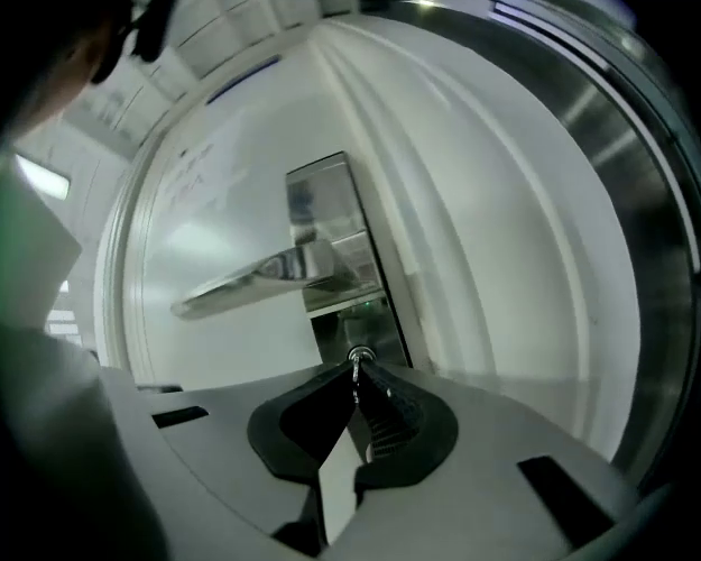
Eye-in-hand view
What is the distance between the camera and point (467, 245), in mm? 90 millimetres
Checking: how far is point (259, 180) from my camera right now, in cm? 18.3 centimetres
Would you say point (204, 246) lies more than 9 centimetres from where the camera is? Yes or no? yes
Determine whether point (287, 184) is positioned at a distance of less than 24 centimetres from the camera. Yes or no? yes
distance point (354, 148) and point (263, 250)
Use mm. 148 millimetres
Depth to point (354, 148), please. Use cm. 15.6 centimetres
